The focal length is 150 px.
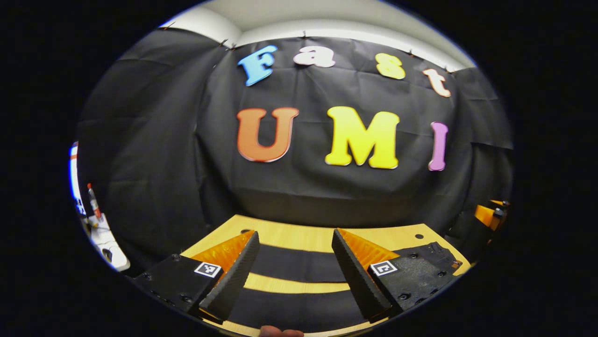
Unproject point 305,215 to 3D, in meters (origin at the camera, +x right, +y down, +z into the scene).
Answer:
(0.034, 0.234, 0.666)

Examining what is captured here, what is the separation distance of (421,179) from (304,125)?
678 millimetres

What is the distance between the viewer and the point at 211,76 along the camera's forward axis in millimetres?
658

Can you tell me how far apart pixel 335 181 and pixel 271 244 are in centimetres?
38.9

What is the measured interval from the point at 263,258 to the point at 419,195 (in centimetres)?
80.3

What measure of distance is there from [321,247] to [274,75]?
0.919 metres

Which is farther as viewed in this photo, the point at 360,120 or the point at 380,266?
the point at 360,120

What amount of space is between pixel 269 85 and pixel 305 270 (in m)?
0.882

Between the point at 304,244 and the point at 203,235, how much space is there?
0.648 m

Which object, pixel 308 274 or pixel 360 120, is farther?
pixel 360 120

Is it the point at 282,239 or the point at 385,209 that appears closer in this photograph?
the point at 282,239

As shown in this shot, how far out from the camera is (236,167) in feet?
2.259

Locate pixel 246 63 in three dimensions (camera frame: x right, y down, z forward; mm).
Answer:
(-313, -743, 651)

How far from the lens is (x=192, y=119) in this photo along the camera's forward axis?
0.660 meters

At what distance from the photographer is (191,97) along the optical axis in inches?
24.65

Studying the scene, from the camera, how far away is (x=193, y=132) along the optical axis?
0.678 meters

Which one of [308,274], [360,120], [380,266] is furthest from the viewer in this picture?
[360,120]

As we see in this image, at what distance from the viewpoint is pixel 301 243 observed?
1.507ft

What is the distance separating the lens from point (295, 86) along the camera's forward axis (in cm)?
63.7

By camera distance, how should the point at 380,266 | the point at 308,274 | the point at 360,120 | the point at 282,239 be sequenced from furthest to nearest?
the point at 360,120 > the point at 282,239 > the point at 308,274 > the point at 380,266

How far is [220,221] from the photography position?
748 mm

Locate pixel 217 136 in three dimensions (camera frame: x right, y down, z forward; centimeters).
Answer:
(-42.5, -20.6, 68.4)

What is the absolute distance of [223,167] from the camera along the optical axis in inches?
27.24
